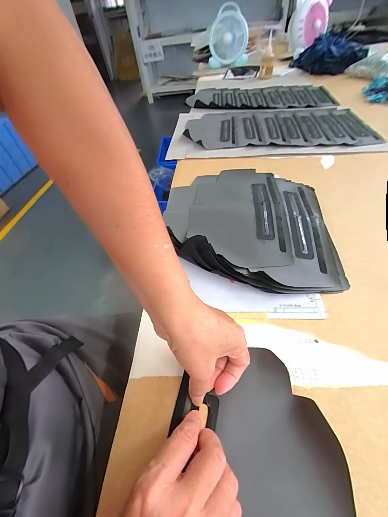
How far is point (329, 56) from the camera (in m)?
1.042
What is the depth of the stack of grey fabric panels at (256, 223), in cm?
42.1
